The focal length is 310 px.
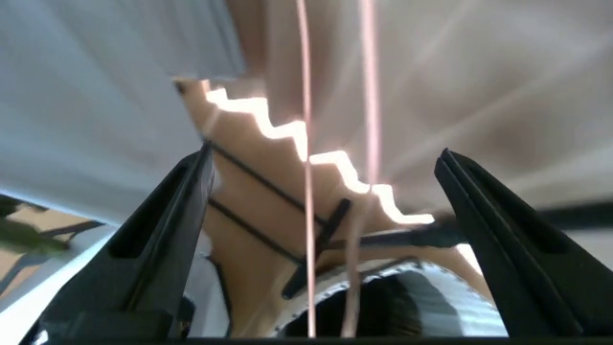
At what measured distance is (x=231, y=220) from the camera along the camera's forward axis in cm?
102.8

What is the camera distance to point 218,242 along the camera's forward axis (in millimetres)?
1018

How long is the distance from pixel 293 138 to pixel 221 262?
47.4 centimetres

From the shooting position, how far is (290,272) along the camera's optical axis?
1.026 meters

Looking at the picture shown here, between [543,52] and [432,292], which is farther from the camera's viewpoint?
[432,292]

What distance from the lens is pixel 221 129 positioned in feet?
3.454

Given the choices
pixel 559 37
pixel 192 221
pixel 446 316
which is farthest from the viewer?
pixel 446 316

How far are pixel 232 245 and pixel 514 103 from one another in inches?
33.57

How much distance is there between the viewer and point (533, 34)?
1.239ft

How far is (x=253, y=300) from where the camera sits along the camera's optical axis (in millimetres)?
1007

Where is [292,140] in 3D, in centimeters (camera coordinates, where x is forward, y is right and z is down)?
(107.1, -3.8, -11.5)

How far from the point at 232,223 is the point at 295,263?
0.246 m

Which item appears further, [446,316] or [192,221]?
[446,316]

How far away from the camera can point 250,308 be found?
3.292 ft

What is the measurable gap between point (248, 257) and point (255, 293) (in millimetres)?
119

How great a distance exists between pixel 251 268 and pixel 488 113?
803 mm

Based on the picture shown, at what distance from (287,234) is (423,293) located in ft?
1.480

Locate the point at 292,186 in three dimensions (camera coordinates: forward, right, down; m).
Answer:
(1.051, -0.038, 0.042)

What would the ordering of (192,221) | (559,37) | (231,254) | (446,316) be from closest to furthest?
(192,221), (559,37), (446,316), (231,254)

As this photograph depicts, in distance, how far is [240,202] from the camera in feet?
3.400

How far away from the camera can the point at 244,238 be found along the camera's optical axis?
1.026 metres

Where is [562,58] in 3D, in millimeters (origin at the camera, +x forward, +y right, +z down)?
(392, 332, -147)

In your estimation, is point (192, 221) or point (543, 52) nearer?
point (192, 221)
